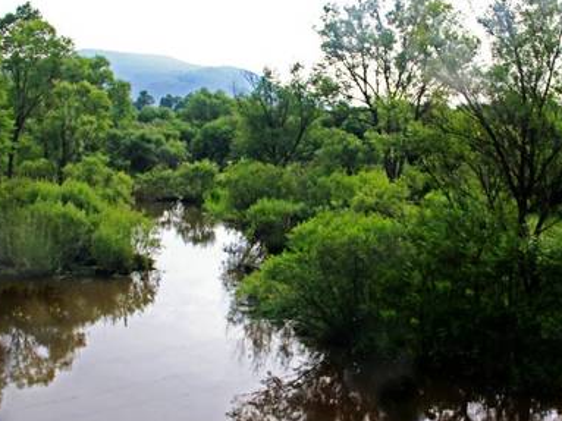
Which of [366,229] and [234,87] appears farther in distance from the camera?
[234,87]

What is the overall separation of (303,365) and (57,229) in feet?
38.1

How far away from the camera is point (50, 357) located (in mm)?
14025

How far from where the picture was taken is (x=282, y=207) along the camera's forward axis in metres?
24.6

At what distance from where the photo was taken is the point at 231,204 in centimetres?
2982

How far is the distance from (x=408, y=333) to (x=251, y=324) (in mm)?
5111

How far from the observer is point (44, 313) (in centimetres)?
1740

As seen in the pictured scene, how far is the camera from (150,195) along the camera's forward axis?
159ft

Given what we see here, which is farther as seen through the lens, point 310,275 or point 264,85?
point 264,85

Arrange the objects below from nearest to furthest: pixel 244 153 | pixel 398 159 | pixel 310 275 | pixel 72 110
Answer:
1. pixel 310 275
2. pixel 398 159
3. pixel 72 110
4. pixel 244 153

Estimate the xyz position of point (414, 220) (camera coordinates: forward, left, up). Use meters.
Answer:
(12.98, -2.61, -0.20)

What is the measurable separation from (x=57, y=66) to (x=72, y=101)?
2016 millimetres

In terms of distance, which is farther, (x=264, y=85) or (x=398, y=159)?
(x=264, y=85)

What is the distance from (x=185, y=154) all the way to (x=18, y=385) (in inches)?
1742

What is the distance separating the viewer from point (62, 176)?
3160 centimetres

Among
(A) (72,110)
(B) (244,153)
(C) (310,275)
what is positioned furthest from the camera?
(B) (244,153)

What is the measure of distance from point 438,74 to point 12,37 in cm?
2415

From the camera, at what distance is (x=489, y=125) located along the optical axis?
13179 mm

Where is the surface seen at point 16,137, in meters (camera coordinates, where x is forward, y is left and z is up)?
(32.92, 12.71, 3.52)

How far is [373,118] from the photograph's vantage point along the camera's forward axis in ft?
102

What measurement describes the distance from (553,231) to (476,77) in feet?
11.0

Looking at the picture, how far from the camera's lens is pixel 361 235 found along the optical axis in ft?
42.3

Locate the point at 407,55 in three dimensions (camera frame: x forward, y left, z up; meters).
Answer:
(27.66, -5.22, 6.42)
